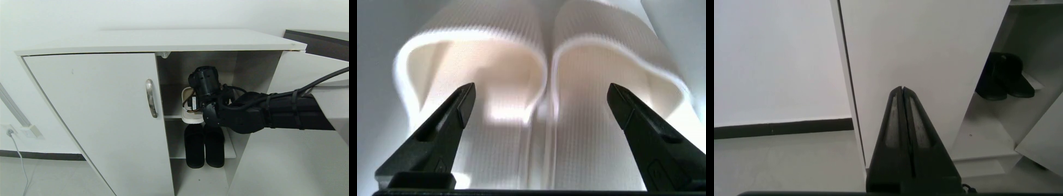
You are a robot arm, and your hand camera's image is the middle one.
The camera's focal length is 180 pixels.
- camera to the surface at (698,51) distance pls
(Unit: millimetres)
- 220 millimetres.
